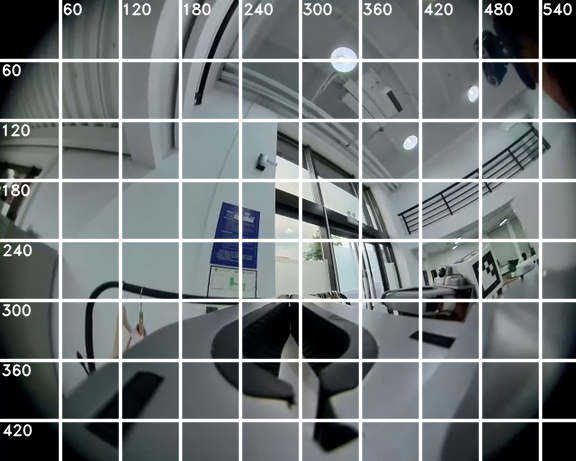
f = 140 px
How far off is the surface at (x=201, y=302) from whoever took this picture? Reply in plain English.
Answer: The surface at (x=201, y=302) lies at roughly 0.33 m from the camera.
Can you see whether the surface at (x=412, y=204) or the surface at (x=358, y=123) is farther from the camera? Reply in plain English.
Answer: Of the surface at (x=412, y=204) and the surface at (x=358, y=123), the one farther from the camera is the surface at (x=412, y=204).
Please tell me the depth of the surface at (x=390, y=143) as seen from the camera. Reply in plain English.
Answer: The distance from the camera to the surface at (x=390, y=143) comes out to 3.60 m.
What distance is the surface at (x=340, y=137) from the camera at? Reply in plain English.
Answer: The z-distance from the camera to the surface at (x=340, y=137) is 2.89 m.
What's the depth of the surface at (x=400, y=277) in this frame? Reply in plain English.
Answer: The surface at (x=400, y=277) has a depth from the camera of 2.96 m.
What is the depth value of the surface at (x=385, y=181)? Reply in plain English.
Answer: The z-distance from the camera to the surface at (x=385, y=181) is 4.31 m.
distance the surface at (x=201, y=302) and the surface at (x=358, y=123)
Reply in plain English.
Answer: The surface at (x=201, y=302) and the surface at (x=358, y=123) sit about 4.86 m from each other.
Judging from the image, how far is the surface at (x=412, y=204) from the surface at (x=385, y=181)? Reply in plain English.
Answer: The surface at (x=385, y=181) lies at a distance from the surface at (x=412, y=204) of about 1.34 m.
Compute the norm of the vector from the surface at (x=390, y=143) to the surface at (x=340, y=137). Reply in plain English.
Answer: The 3D distance between the surface at (x=390, y=143) and the surface at (x=340, y=137) comes to 2.45 m.
